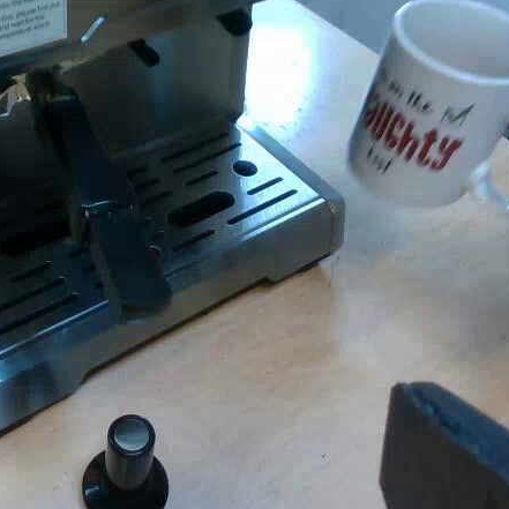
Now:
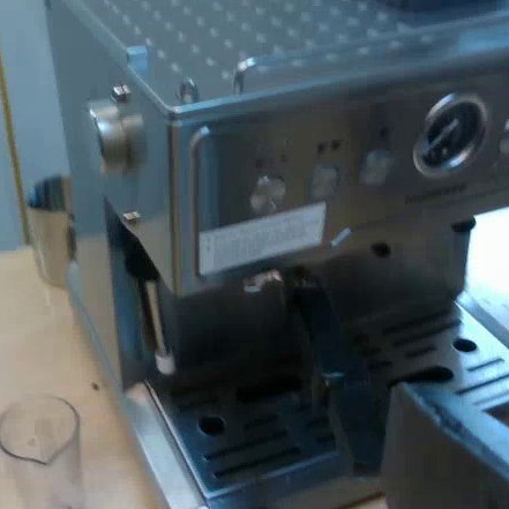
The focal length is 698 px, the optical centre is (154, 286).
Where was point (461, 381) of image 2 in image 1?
[241, 206]
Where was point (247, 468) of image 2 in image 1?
[18, 328]
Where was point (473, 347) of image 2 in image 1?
[253, 170]
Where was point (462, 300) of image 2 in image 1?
[241, 123]
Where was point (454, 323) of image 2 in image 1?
[233, 146]
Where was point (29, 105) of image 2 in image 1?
out of view
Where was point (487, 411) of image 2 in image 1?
[267, 235]
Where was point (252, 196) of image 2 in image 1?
out of view
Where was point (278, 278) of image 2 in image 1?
[28, 97]
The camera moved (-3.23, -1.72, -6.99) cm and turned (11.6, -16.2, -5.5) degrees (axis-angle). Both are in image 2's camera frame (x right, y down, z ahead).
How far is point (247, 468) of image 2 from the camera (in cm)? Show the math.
In image 1: (18, 328)
Lens distortion: small
Corrected for the turn = (18, 328) rotated by (-11.6, 16.2, 5.5) degrees = (206, 468)
Parallax in x = 206 − 247 = -41 px
Pixels from centre = 206 − 154 = 52 px
Depth = (focal length × move right − pixels from centre × move ahead) ÷ parallax = (698 × (-3.23) − 52 × (-6.99)) ÷ (-41) = (-2254.54 − (-363.48)) ÷ (-41) = -1891.06 ÷ (-41) = 46.1 cm
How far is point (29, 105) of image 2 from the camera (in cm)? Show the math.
In image 1: out of view, so can't triangulate
Estimated depth ≈ 119.3 cm
